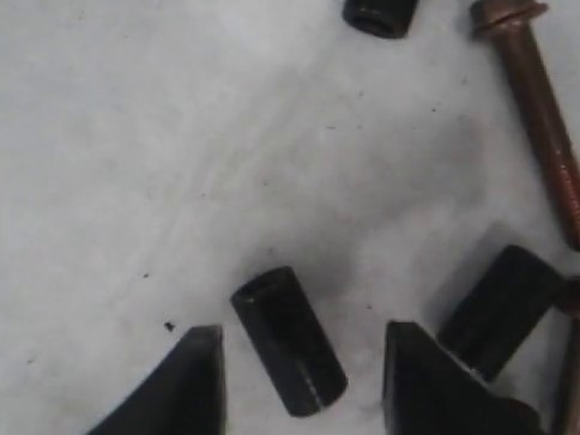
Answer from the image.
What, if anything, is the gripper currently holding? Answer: Nothing.
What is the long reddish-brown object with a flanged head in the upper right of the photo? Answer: It appears to be a copper-coloured bolt.
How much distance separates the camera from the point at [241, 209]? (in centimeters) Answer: 14.2 cm.
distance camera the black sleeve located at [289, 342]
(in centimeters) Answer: 13.5 cm.
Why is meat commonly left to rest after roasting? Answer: Resting allows the juices to redistribute, so that less liquid is lost when the meat is carved.
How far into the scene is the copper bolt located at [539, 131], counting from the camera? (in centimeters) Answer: 14.4 cm.
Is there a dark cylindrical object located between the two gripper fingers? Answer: Yes, a dark cylinder lies between the two fingers.
